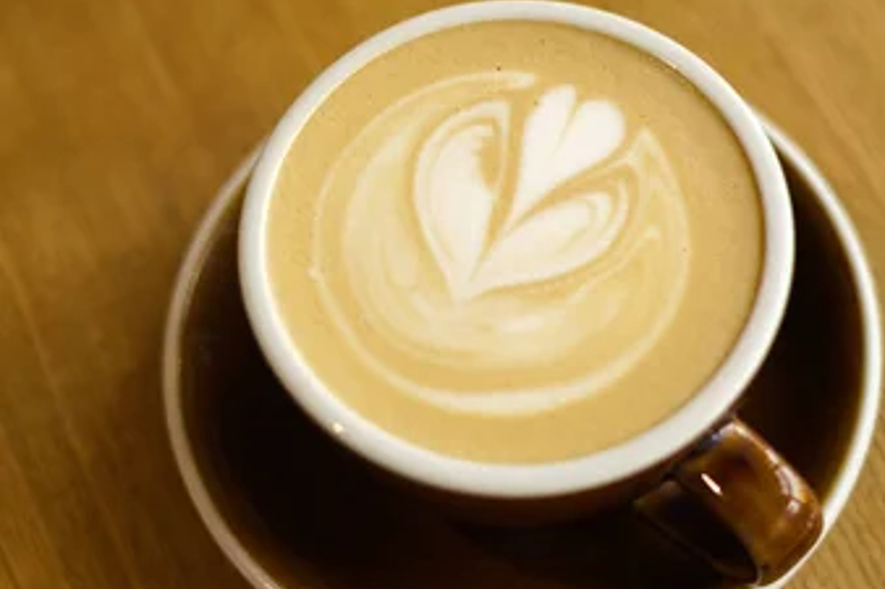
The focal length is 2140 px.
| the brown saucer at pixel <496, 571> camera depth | 42 centimeters. |
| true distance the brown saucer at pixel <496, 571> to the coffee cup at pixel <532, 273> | 6 centimeters. |
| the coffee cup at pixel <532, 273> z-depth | 41 centimeters. |
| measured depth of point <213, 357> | 43 centimeters. |
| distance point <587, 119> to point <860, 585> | 11 centimeters. |
